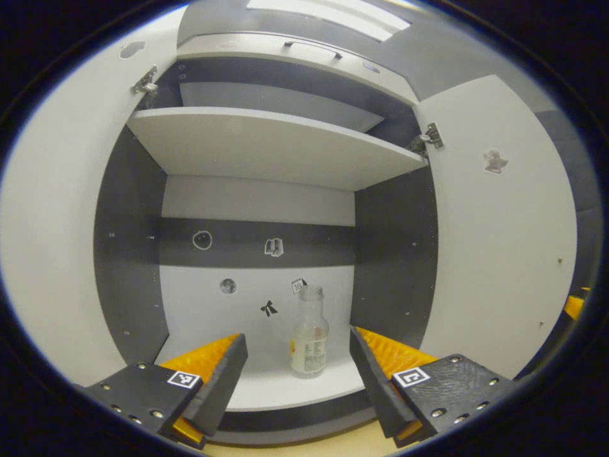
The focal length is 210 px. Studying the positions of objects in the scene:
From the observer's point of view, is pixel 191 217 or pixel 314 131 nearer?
pixel 314 131

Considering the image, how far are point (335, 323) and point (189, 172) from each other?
23.13 inches

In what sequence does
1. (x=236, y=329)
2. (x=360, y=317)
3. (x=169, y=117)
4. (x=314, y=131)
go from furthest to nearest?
(x=360, y=317) → (x=236, y=329) → (x=314, y=131) → (x=169, y=117)

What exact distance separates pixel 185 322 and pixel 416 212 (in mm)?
587

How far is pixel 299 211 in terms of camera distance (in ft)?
1.655

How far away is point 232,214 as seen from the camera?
1.451 ft

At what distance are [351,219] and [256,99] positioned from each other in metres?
0.431

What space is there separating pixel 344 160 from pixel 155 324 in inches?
21.30

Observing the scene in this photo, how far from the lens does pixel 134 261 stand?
0.800 ft

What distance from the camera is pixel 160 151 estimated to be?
0.270m

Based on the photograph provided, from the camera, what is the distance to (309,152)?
1.107 ft

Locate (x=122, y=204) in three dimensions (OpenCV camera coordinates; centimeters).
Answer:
(-25.5, -4.1, 19.9)

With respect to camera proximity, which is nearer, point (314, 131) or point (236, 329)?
point (314, 131)

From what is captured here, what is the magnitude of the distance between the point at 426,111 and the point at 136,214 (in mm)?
598

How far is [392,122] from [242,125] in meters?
0.374

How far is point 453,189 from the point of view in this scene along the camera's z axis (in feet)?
0.906

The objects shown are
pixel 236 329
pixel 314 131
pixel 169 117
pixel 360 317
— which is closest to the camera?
pixel 169 117

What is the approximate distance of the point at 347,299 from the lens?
21.06 inches

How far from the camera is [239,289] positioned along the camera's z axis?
43.2 centimetres

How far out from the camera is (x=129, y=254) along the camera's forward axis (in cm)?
22.7

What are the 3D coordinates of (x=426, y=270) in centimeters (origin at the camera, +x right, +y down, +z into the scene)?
(23.3, 8.7, 32.8)

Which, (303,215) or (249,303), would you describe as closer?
(249,303)

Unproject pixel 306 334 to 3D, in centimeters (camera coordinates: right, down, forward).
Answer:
(0.5, 18.9, 28.1)
